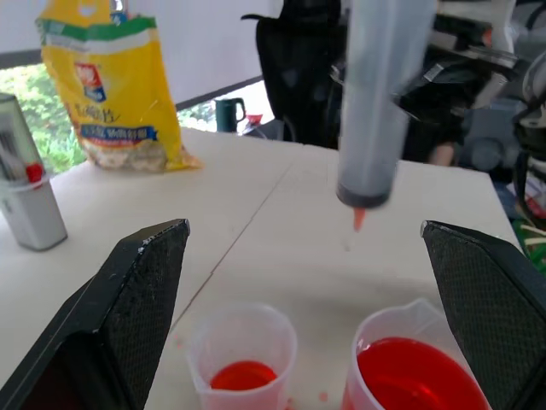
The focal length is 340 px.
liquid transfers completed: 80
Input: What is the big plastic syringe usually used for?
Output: Drawing up and dispensing liquid.
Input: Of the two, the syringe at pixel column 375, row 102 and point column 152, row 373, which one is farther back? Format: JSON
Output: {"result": "syringe at pixel column 375, row 102"}
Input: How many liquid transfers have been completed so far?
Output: So far, 80 liquid transfers have been completed.
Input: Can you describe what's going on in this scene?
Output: A clear syringe with an orange tip hangs above a pale table, near two plastic cups holding red liquid. Two black gripper fingers frame the view from either side. A yellow bag and a grey container stand farther back, with dark equipment in the background.
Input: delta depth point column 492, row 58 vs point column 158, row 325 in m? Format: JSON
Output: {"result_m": 0.106}
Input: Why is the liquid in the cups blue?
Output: It isn't blue; it's red.
